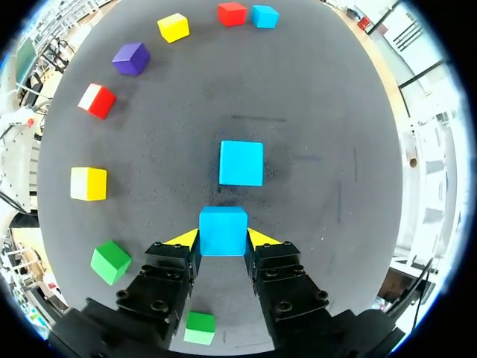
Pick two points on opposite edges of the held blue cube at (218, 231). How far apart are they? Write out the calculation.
Real size: about 2.9 cm
Opposite edges: (199, 231), (246, 231)
Size in the image = 246 - 199 = 47 px
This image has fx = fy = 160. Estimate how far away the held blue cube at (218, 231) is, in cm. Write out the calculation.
Depth = focal length * real size / size in the image = 160 * 2.9 / 47 = 9.9 cm
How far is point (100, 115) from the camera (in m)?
0.124
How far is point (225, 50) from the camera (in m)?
0.144
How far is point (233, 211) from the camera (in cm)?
9.7
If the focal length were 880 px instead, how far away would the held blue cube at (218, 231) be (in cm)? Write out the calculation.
Depth = focal length * real size / size in the image = 880 * 2.9 / 47 = 54.3 cm
